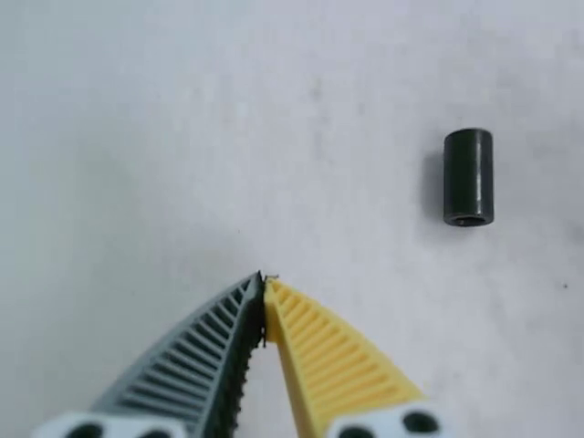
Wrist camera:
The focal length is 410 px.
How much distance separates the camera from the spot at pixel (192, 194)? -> 186 mm
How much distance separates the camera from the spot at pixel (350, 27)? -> 188 mm
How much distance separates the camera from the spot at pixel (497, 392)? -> 146 mm
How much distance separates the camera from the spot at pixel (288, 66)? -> 190 mm
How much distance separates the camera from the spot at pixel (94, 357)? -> 178 mm
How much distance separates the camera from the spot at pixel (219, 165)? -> 186 mm
